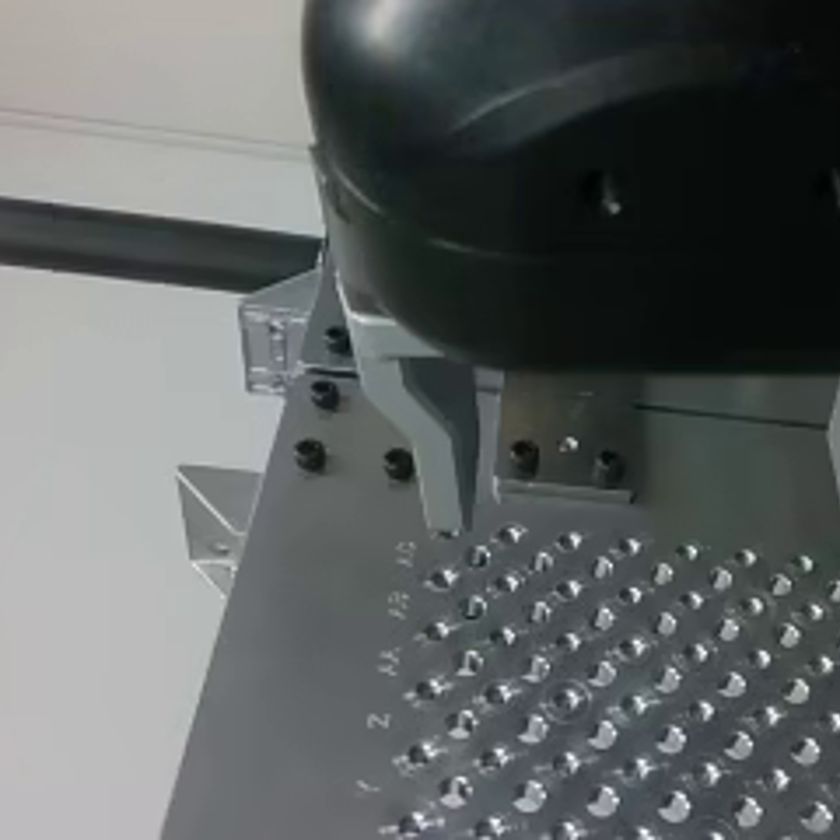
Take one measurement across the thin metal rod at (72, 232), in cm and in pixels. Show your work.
Actual size: about 3.0 cm
Edges: (68, 272), (76, 206)
Size in the image = sqrt((76 - 68)^2 + (272 - 206)^2) = 66 px
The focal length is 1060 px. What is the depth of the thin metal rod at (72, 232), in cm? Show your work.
Distance from the camera = focal length * actual size / size in the image = 1060 * 3.0 / 66 = 48.2 cm
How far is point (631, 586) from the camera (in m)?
0.343
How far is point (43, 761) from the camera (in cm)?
94.7
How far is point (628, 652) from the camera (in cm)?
32.6
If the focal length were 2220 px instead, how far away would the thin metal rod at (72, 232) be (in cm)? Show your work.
Distance from the camera = focal length * actual size / size in the image = 2220 * 3.0 / 66 = 100.9 cm
